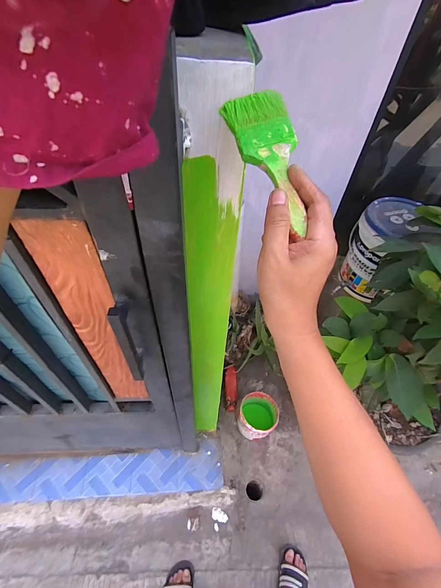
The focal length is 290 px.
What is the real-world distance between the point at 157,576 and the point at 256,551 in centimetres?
38.8

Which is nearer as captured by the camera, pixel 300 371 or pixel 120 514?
pixel 300 371

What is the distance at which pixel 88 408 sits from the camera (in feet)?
2.927

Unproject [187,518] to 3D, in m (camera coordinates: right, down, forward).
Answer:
(-0.138, 0.939, 1.202)

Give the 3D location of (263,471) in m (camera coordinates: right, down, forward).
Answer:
(0.196, 0.813, 1.319)

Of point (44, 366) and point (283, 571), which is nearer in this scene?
point (44, 366)

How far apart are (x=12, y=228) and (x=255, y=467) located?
4.519 feet

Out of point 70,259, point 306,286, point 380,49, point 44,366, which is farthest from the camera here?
point 380,49

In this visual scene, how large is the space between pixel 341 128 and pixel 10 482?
1.974 m

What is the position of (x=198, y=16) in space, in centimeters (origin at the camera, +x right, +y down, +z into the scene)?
(-2.7, -34.3, 35.5)

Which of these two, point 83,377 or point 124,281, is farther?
point 83,377

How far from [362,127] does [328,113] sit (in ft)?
0.516

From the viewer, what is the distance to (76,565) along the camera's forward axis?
1117mm

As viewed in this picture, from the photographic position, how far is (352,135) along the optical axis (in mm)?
1109

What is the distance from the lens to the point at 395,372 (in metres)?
0.818

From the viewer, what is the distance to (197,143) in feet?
1.228

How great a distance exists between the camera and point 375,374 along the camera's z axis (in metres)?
0.855

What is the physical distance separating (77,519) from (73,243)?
1.346m

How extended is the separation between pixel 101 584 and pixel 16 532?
41.2 centimetres

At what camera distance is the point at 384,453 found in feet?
0.853

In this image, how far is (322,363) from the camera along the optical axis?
26.2 cm

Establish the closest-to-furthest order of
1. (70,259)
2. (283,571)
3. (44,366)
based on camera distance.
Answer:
(70,259) → (44,366) → (283,571)

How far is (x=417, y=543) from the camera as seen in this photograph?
9.48 inches
